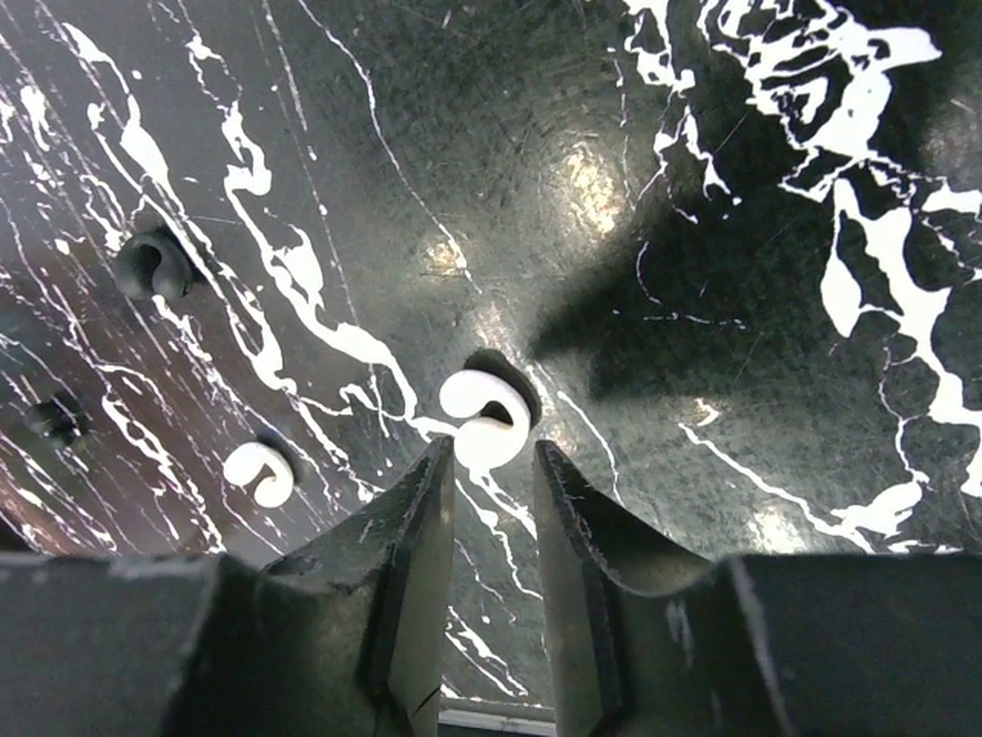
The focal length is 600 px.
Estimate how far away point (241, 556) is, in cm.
31.0
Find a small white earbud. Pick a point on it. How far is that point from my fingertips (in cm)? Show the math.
Where the fingertips would meet: pixel (489, 453), depth ≈ 14.9 cm
Small white earbud: pixel (247, 461), depth ≈ 23.5 cm
Ahead = object depth - fingertip depth = 23.5 - 14.9 = 8.6 cm
Right of the fingertips ≈ -9.6 cm
Down from the fingertips ≈ 1.4 cm
Total distance = √(ahead² + right² + down²) = √(8.6² + (-9.6)² + 1.4²) = 13.0 cm
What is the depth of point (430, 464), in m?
0.122
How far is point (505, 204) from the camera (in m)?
0.136
